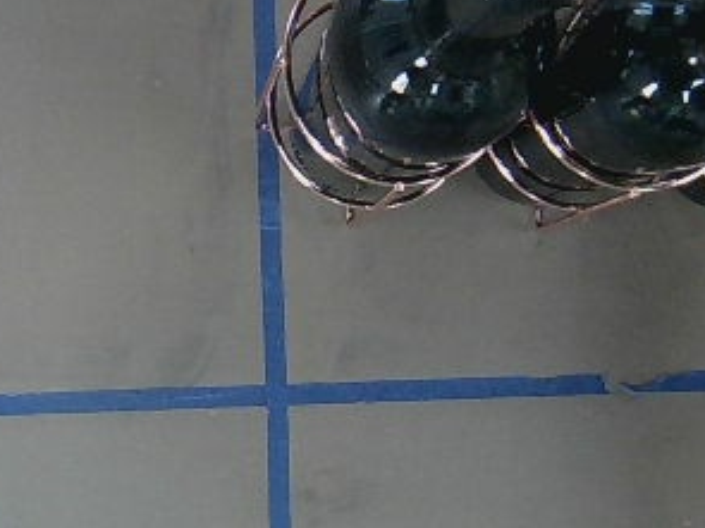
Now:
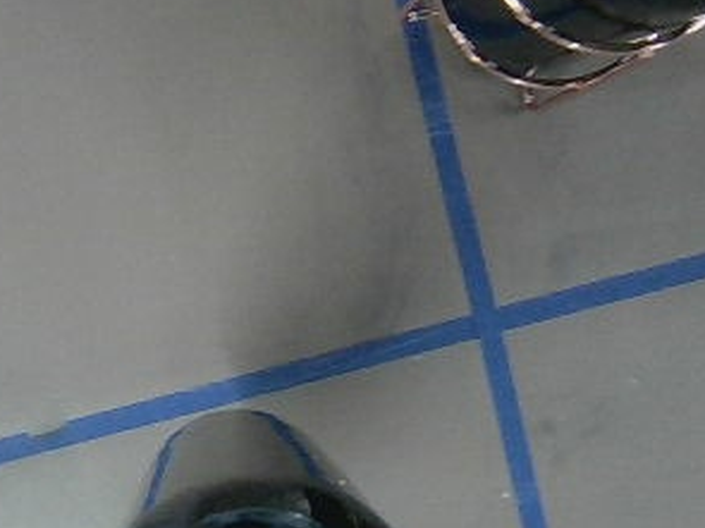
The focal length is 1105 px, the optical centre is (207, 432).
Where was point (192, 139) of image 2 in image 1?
[59, 183]
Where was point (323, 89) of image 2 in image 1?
[179, 168]
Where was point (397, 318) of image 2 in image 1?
[201, 374]
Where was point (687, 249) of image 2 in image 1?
[456, 372]
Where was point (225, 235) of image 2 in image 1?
[70, 270]
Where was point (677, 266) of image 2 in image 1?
[445, 384]
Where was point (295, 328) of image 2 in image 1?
[112, 362]
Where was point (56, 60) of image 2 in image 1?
out of view
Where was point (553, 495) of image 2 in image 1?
out of view
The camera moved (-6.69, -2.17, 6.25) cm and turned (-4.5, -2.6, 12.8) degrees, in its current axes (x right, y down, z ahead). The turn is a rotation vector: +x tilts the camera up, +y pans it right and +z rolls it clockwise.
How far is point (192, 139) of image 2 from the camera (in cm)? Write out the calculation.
Same point in image 1: (59, 183)
Lens distortion: small
With the camera's turn undone = (59, 183) rotated by (4.5, 2.6, -12.8) degrees = (45, 127)
Shift in x = 45 - 192 = -147 px
Pixels from centre = 45 - 207 = -162 px
Depth = (focal length · move right - pixels from centre · move ahead) / shift = (1105 · (-6.69) - (-162) · 6.25) / (-147) = (-7392.45 - (-1012.5)) / (-147) = -6379.95 / (-147) = 43.4 cm
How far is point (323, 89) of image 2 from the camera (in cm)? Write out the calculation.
Same point in image 1: (179, 168)
Lens distortion: small
With the camera's turn undone = (179, 168) rotated by (4.5, 2.6, -12.8) degrees = (160, 83)
Shift in x = 160 - 323 = -163 px
Pixels from centre = 160 - 207 = -47 px
Depth = (focal length · move right - pixels from centre · move ahead) / shift = (1105 · (-6.69) - (-47) · 6.25) / (-163) = (-7392.45 - (-293.75)) / (-163) = -7098.7 / (-163) = 43.6 cm
